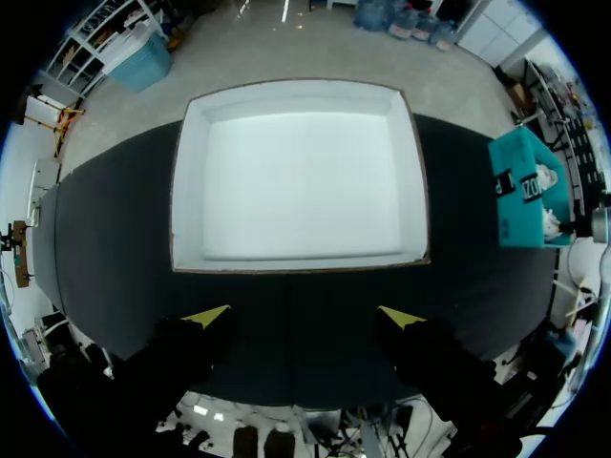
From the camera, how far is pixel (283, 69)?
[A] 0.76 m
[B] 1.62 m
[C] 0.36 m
[C]
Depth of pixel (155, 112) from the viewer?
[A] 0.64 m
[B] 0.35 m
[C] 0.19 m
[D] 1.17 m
[B]
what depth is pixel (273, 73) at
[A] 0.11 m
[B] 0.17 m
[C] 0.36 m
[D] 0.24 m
[C]
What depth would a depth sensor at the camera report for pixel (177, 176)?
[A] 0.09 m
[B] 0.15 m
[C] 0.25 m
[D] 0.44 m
[C]
